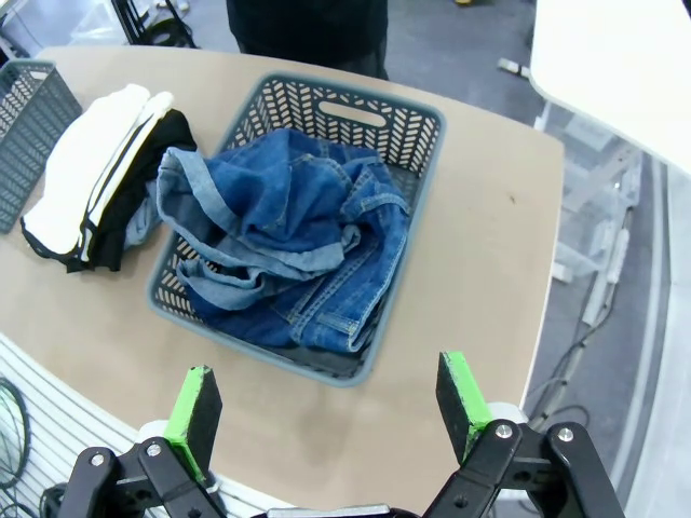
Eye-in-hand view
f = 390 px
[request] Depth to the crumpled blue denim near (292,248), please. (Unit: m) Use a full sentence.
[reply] The crumpled blue denim near (292,248) appears at a camera distance of 0.403 m.
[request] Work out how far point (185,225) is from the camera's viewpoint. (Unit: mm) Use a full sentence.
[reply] The camera is separated from point (185,225) by 362 mm.
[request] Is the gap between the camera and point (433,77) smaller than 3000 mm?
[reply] Yep.
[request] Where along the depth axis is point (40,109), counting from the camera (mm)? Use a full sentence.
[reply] The range from the camera to point (40,109) is 477 mm.
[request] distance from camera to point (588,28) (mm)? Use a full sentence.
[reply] Point (588,28) lies at roughly 644 mm from the camera.
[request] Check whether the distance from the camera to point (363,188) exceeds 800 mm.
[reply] Nope.
